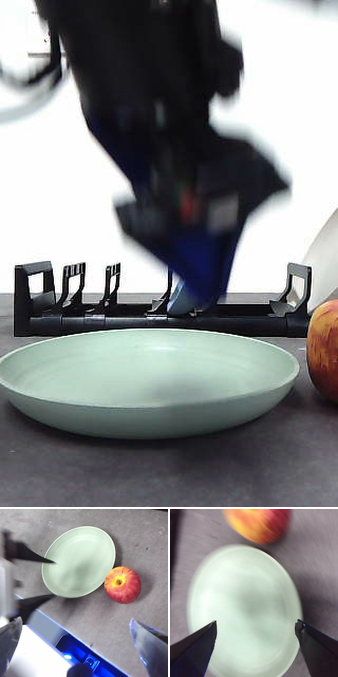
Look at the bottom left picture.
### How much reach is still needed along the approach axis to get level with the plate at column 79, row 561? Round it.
Approx. 12 in.

